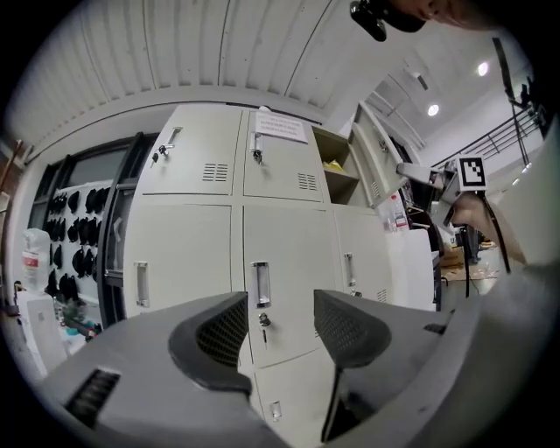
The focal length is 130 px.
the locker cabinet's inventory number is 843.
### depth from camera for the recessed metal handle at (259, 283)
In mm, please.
294

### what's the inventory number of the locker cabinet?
it's 843

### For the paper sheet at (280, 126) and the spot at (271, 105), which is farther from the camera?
spot at (271, 105)

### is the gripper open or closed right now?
the gripper is open, with a gap between its two fingers.

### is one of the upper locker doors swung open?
yes, the one on the right

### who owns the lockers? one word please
unknown

